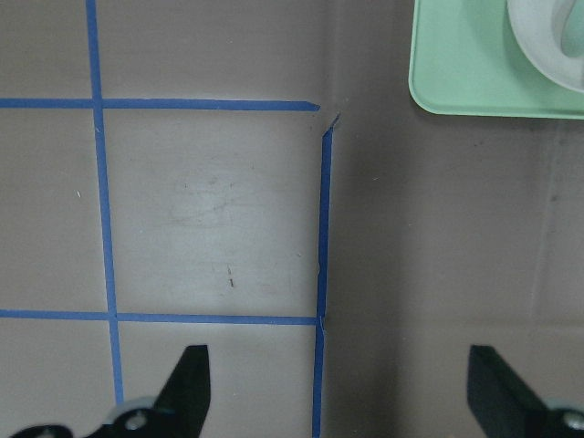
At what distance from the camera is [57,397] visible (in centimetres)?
51.8

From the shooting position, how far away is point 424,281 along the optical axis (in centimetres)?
48.0

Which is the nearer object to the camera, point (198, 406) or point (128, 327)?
point (198, 406)

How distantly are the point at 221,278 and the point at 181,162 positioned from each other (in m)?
0.14

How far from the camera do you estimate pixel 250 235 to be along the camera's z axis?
47.0cm

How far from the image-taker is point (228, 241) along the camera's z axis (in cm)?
47.2

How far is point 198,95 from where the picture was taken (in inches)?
17.31

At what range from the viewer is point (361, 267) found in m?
0.48

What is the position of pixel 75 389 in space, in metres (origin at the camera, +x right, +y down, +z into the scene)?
(-0.272, 0.206, 0.515)

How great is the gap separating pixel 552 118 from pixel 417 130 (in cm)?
13.9

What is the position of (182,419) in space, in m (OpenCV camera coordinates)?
(-0.028, 0.049, 0.103)

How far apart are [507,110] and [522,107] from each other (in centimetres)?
1.5

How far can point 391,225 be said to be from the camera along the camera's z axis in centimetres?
46.7

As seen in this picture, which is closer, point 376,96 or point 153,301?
point 376,96

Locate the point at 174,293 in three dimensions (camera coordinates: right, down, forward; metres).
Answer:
(-0.142, 0.085, 0.486)

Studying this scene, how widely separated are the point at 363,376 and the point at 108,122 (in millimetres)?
403

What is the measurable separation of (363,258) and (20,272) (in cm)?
38.9

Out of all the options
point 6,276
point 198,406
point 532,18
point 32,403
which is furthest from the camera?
point 32,403

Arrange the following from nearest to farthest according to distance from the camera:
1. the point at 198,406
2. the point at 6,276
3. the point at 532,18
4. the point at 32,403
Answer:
the point at 198,406 → the point at 532,18 → the point at 6,276 → the point at 32,403

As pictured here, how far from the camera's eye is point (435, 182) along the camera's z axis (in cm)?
45.6

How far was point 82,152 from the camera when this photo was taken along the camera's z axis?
45.4cm

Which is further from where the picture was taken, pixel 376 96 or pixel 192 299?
pixel 192 299

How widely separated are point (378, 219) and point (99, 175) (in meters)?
0.30
